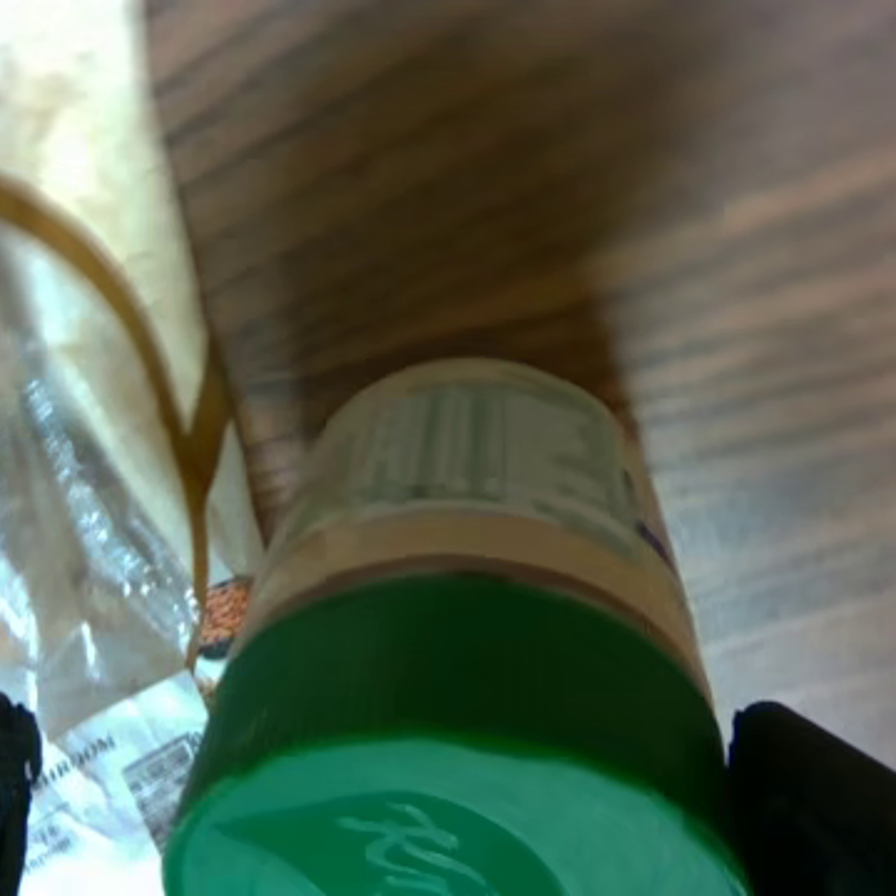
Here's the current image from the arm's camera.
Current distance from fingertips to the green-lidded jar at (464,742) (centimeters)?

2.6 centimeters

